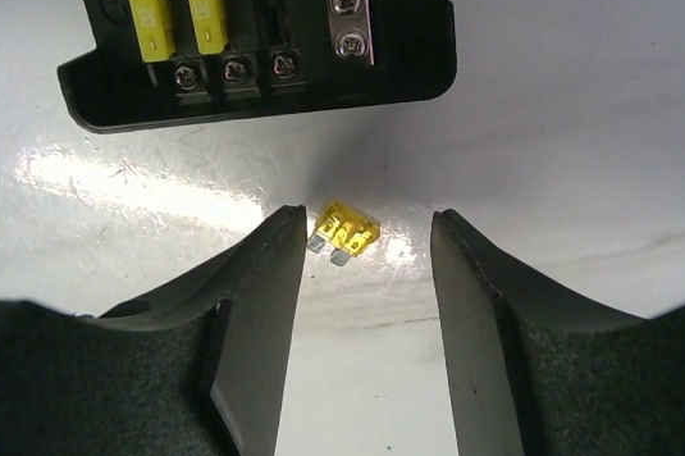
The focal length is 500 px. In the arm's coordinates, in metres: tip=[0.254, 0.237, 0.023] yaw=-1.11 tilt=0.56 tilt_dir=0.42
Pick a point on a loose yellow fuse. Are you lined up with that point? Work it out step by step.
Loose yellow fuse: at (346, 231)
Going straight down, the gripper lands at: (358, 207)
Error right in the picture ≈ -0.004 m
Error up in the picture ≈ -0.007 m
Picture right, in the arm's axes = (cos(yaw), sin(yaw)) = (cos(-1.11), sin(-1.11)) = (0.445, -0.896)
Picture up, in the arm's axes = (-sin(yaw), cos(yaw)) = (0.896, 0.445)
Move = error right × picture right + error up × picture up = -0.004 × (0.445, -0.896) + (-0.007) × (0.896, 0.445) = (-0.008, 0.000) m
Goal = tip + move = (0.254, 0.237) + (-0.008, 0.000) = (0.246, 0.237) m
Distance to move = √((-0.008)² + 0.000²) = 0.008 m
Lined up (within 0.02 m)? 0.008 < 0.02, so yes
